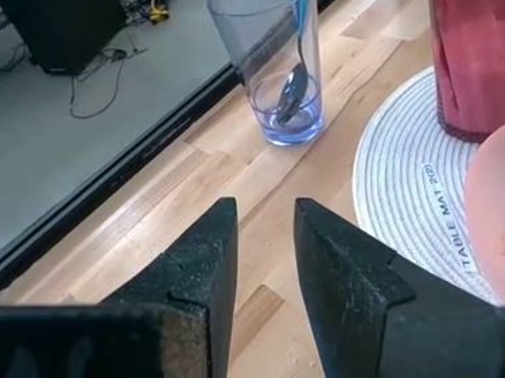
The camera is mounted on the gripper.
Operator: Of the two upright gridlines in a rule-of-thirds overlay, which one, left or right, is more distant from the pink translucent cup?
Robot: Left
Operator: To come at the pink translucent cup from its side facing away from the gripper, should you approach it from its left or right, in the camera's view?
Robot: Right
